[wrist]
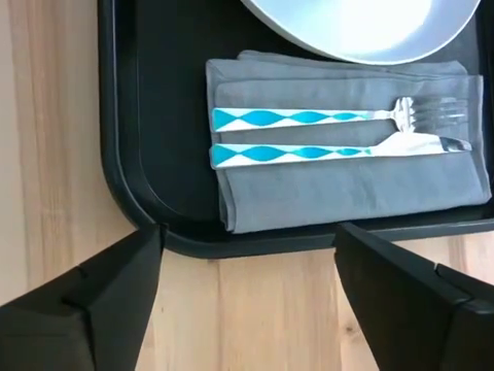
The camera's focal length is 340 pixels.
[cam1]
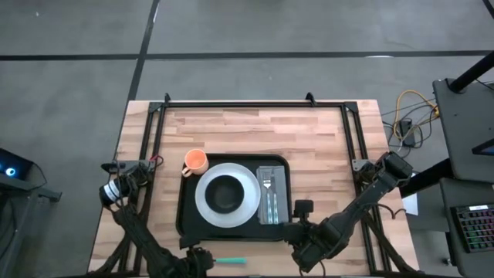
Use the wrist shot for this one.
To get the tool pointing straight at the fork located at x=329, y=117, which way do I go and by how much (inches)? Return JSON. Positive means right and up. {"right_in": 2.4, "up_in": 0.7}
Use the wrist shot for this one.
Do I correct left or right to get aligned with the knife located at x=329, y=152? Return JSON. {"answer": "right"}
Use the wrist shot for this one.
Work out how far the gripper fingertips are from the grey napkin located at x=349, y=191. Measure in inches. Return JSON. {"answer_in": 5.7}
